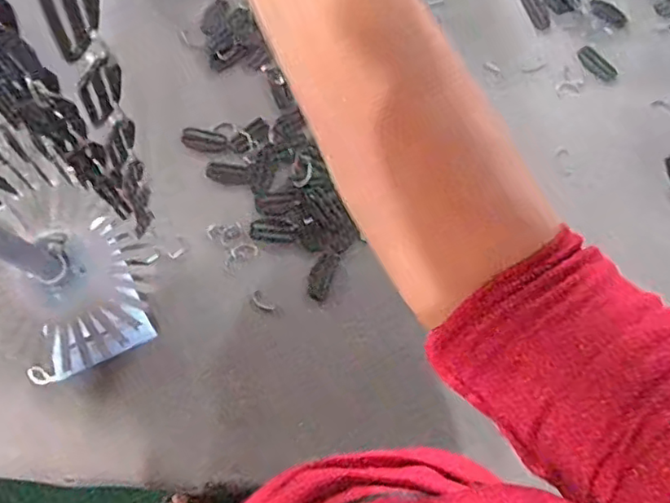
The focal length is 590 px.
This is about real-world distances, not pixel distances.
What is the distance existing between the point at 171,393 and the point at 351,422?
22.1 cm

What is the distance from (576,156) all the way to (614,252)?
0.152 m

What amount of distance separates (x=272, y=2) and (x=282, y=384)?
58.6 cm

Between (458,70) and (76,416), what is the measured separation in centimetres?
64.8

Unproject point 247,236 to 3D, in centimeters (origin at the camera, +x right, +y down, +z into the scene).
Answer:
(-11.4, -1.9, 75.0)

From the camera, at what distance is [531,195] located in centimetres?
27.8

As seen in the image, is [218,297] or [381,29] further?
[218,297]

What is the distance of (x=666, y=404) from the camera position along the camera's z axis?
0.761 feet

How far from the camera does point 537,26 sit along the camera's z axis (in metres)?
0.898

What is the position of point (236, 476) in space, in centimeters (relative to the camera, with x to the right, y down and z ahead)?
(-11.6, 26.0, 69.1)

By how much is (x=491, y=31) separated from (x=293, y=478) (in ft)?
2.289

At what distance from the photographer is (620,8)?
92.3 cm

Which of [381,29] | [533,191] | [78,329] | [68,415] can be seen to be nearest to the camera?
[381,29]

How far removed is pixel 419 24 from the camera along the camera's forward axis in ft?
0.687

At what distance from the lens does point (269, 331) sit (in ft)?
2.416

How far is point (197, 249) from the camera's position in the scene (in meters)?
0.739

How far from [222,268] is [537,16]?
1.976ft

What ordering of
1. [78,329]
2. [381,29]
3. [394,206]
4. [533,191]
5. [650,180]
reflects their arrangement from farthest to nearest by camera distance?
[650,180] → [78,329] → [533,191] → [394,206] → [381,29]

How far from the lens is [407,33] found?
20.8 cm

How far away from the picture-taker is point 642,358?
0.240 metres

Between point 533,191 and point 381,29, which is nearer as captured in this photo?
point 381,29

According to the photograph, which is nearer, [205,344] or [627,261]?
[205,344]

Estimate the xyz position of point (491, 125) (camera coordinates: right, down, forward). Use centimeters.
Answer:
(6.5, -5.3, 25.5)
